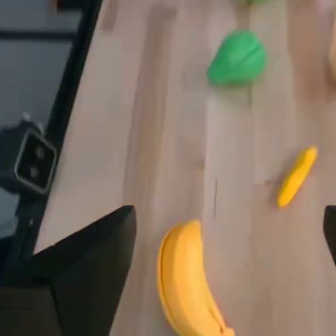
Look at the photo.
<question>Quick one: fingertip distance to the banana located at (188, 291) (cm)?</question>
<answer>12.8 centimeters</answer>
